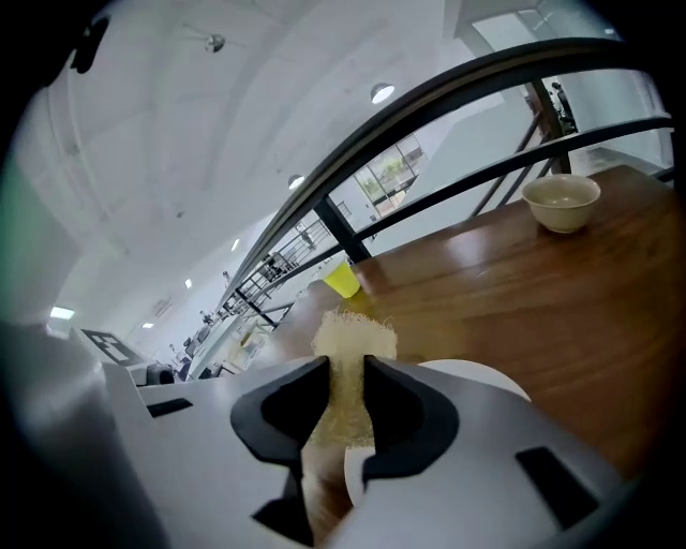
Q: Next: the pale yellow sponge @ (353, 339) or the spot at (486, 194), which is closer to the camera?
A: the pale yellow sponge @ (353, 339)
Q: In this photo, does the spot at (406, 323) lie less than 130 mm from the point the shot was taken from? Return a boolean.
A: false
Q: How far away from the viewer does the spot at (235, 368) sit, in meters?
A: ~0.950 m
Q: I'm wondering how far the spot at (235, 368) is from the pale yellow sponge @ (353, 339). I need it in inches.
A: ~51.9 in
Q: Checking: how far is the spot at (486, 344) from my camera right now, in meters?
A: ~0.120 m
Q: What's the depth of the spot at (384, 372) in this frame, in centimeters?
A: ~8.0 cm
